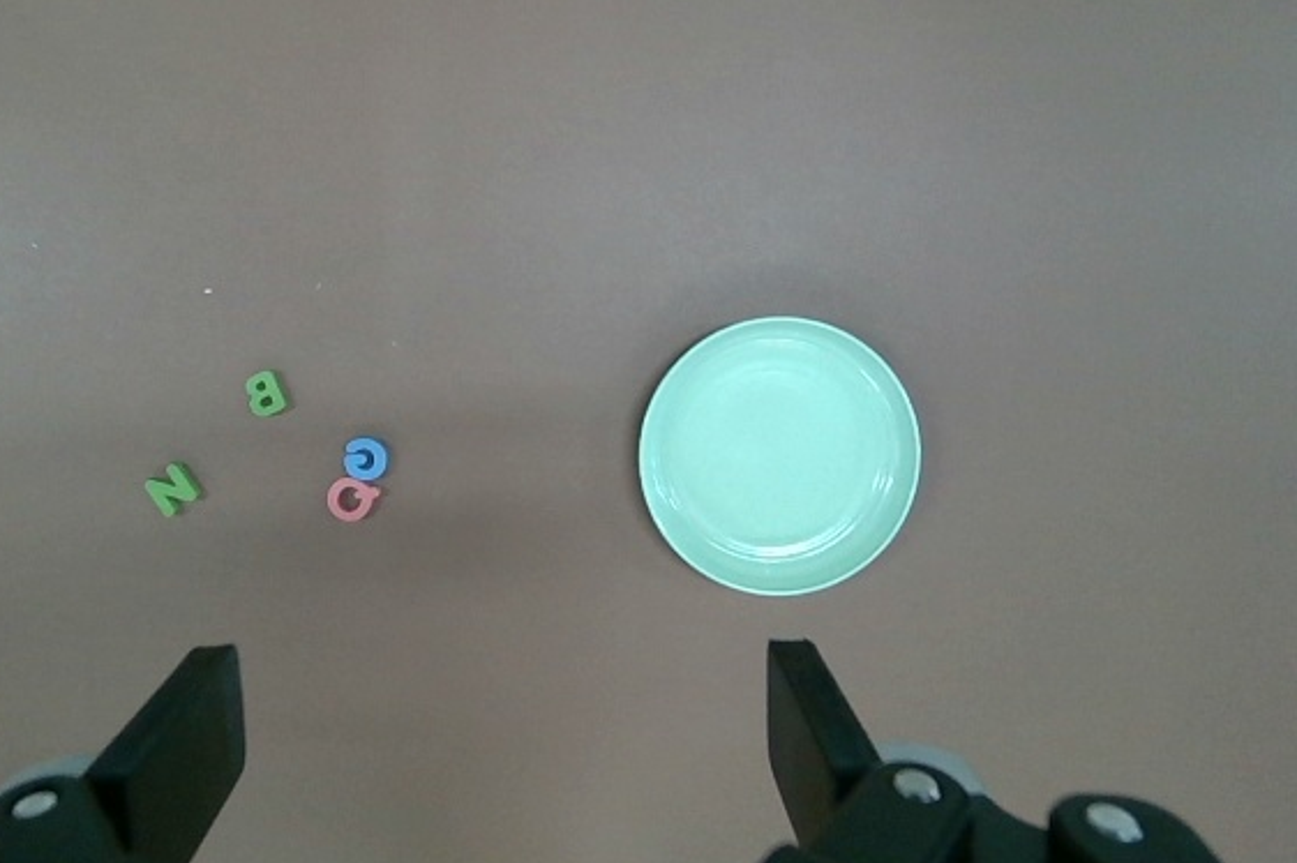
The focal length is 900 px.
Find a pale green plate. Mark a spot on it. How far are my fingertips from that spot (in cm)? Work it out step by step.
Where the fingertips would meet: at (504, 658), depth: about 16.4 cm
Pale green plate: at (778, 455), depth: about 64.7 cm
Ahead = object depth - fingertip depth = 64.7 - 16.4 = 48.3 cm
Right of the fingertips: about 16.7 cm
Down from the fingertips: about 2.9 cm
Distance = sqrt(ahead^2 + right^2 + down^2) = sqrt(48.3^2 + 16.7^2 + 2.9^2) = 51.2 cm
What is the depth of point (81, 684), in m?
0.669
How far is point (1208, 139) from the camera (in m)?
0.636
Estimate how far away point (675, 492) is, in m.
0.647
